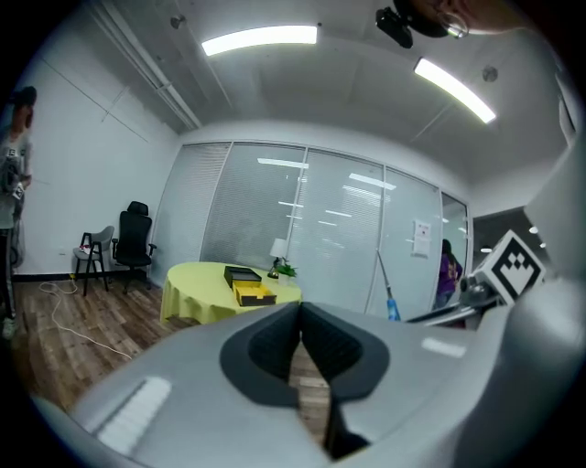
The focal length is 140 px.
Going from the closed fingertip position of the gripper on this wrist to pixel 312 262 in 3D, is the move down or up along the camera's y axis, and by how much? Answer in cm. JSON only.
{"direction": "down", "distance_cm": 28.5}

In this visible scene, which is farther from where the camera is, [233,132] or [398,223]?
[233,132]

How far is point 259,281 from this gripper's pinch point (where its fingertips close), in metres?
0.86

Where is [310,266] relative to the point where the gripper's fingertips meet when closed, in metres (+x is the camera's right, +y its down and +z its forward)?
(0.166, 0.327, 1.436)

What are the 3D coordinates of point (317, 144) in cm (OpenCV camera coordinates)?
(30.0, -123.2, 171.3)

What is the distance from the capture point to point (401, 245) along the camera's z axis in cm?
153.3

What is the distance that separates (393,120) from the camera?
1.74 m

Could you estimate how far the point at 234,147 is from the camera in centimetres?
175.0

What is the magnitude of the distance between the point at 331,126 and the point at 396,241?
1884mm

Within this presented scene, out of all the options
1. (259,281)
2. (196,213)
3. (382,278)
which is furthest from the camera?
(196,213)

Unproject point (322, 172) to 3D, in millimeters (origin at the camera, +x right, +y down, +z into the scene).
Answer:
(347, -784, 1666)

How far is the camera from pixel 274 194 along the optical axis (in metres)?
1.65

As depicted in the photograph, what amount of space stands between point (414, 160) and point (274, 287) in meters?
2.70

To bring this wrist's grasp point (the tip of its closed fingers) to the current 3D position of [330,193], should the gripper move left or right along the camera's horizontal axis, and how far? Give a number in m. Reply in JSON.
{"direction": "right", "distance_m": 0.415}

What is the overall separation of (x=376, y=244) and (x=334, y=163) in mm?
1179

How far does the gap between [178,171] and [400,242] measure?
3.47 m

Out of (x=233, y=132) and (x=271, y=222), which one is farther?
(x=233, y=132)

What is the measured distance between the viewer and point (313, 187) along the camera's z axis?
1.65 metres

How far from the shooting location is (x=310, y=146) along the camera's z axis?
5.543 ft

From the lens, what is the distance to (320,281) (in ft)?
5.00

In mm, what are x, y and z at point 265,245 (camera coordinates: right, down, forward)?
(-357, 142, 1587)

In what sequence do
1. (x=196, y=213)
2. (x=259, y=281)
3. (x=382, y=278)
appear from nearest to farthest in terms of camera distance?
(x=259, y=281) → (x=382, y=278) → (x=196, y=213)

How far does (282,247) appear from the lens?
130.3cm

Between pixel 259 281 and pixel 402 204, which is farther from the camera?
pixel 402 204

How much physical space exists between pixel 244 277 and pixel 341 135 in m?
2.18

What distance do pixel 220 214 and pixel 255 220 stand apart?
502mm

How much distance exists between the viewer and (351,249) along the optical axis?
155.3 centimetres
